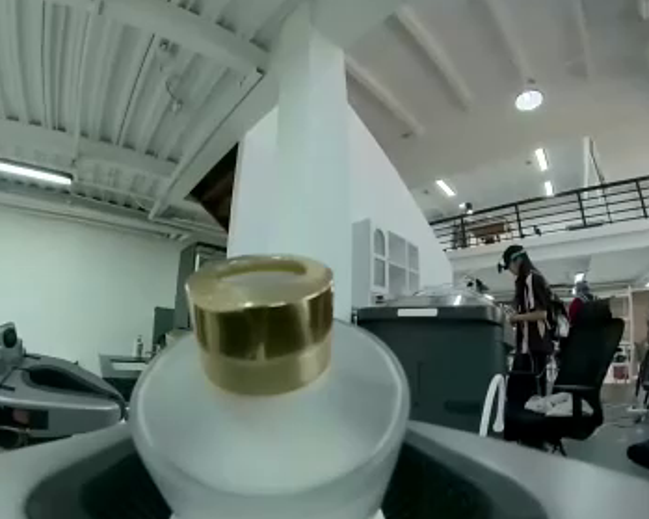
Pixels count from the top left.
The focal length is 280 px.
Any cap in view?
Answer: Yes
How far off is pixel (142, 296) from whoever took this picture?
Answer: Roughly 10 feet
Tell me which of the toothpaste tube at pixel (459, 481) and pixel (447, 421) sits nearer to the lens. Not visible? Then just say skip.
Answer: skip
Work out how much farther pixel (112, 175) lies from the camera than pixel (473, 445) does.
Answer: Roughly 8 feet
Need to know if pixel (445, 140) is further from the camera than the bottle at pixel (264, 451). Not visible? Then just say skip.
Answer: Yes
